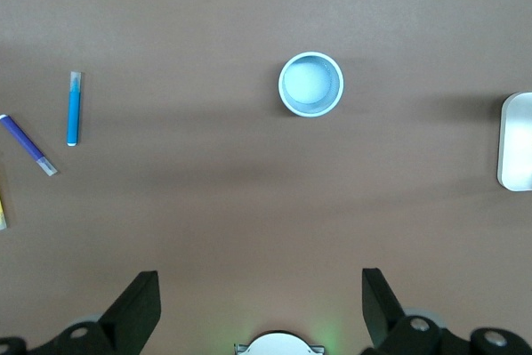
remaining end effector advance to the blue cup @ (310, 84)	42.0 centimeters
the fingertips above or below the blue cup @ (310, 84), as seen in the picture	Below
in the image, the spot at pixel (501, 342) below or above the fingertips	Below
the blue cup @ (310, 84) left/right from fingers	Right 5.9 centimeters
